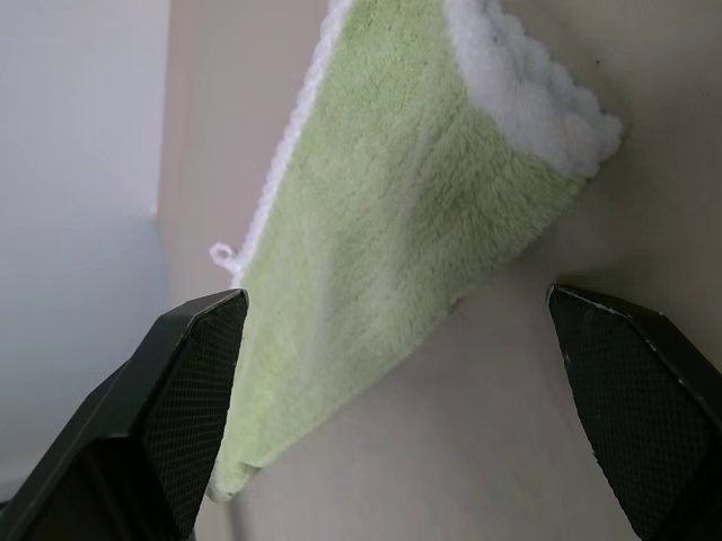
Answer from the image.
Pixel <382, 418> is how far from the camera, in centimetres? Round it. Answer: 14 cm
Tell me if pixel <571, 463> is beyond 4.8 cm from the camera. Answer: yes
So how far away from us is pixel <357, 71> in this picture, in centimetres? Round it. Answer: 14 cm
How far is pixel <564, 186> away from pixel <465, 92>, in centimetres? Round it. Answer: 3 cm
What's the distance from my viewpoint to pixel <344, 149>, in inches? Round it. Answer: 6 in
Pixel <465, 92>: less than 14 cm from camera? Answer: yes
